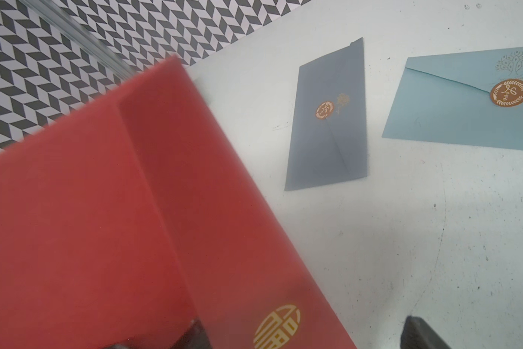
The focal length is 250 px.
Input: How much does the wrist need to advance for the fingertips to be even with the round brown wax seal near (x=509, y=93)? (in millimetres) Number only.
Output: 186
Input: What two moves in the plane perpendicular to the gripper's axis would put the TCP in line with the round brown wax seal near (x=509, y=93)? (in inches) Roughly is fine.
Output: right: 8, up: 2
